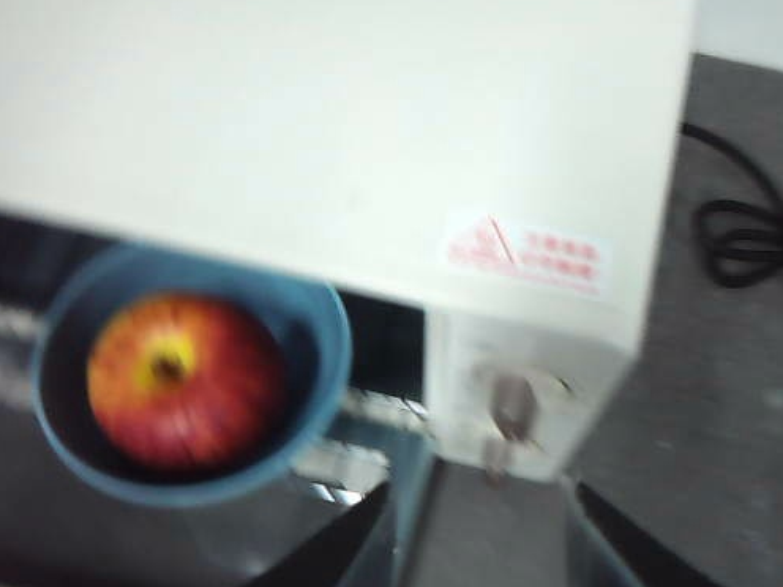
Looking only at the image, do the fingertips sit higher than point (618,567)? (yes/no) Yes
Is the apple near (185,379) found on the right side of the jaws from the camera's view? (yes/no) No
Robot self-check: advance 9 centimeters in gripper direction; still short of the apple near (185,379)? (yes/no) Yes
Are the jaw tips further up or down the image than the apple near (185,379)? Down
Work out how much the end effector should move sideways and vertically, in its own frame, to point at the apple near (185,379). 11.3 centimeters to the left, 3.1 centimeters down
